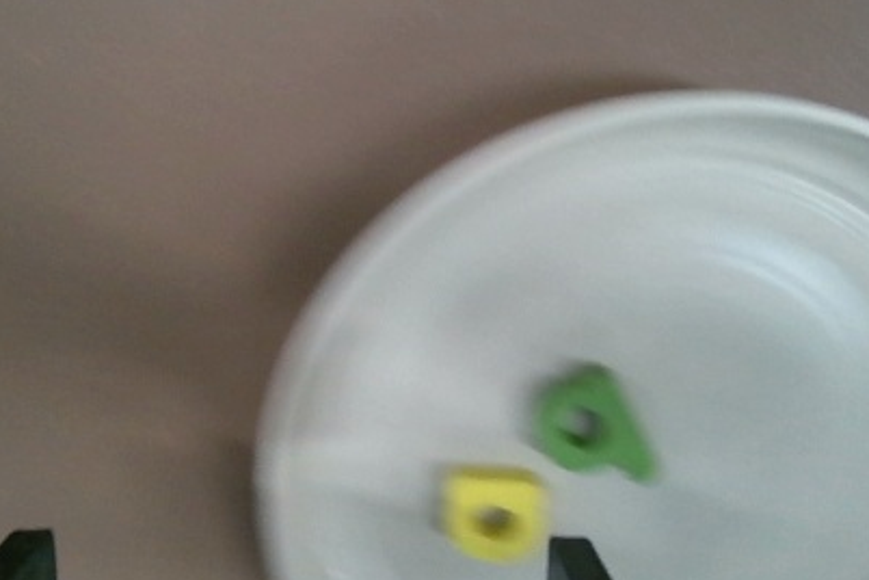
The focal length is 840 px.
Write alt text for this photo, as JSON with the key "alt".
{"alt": "Blurry close-up of a white plate holding a small green piece and a small yellow piece, each with a hole, on a brownish surface"}
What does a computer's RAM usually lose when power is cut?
Its stored data
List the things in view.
White plate, green piece with a hole, yellow piece with a hole, dark gripper tips
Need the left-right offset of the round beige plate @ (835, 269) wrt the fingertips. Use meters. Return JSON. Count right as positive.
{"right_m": 0.126}
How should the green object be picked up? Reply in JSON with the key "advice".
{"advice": "Grip it gently by its opposite sides and lift straight up, without bumping the yellow piece nearby."}
